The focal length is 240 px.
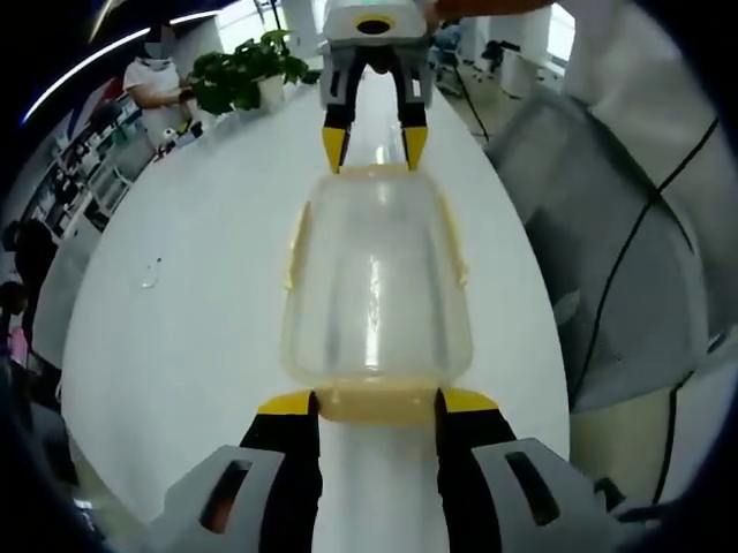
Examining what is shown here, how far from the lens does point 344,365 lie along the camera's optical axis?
19.5 centimetres

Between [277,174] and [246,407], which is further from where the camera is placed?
[277,174]

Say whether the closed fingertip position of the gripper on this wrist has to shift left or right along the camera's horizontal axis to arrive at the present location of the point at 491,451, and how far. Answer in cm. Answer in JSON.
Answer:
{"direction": "right", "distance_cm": 3.7}

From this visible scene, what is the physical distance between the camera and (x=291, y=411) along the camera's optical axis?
8.3 centimetres

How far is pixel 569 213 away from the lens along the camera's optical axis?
0.797 ft

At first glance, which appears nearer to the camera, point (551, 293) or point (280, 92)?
point (551, 293)

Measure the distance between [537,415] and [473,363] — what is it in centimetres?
9.5

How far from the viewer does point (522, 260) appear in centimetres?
26.0

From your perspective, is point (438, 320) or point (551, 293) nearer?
point (438, 320)

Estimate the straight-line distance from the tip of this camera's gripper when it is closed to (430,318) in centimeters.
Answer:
9.4

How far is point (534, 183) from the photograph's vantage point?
302 millimetres

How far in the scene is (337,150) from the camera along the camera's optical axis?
0.197 metres

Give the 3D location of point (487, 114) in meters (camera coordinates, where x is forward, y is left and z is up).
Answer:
(2.089, -1.254, 1.833)

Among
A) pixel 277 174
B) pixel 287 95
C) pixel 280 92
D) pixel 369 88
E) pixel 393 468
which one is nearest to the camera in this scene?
pixel 393 468

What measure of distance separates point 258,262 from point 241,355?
0.394ft

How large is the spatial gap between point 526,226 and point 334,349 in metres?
0.322

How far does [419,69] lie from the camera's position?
15.2cm

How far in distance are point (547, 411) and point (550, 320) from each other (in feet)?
0.333

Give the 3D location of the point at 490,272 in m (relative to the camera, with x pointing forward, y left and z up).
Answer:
(0.256, -0.130, 0.006)

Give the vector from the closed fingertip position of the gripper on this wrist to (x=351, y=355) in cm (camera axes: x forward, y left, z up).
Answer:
(7.2, 1.8, -1.4)

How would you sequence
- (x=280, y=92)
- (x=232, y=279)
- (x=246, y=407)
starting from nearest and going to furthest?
(x=246, y=407)
(x=232, y=279)
(x=280, y=92)

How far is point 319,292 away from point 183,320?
21.3 cm

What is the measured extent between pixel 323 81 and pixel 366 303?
0.686 ft

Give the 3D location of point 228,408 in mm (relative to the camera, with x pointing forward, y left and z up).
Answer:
(200, 157, -140)

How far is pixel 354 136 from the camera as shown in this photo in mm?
422

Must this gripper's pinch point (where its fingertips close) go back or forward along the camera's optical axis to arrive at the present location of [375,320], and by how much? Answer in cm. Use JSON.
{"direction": "forward", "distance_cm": 8.2}

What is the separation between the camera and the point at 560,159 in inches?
9.61
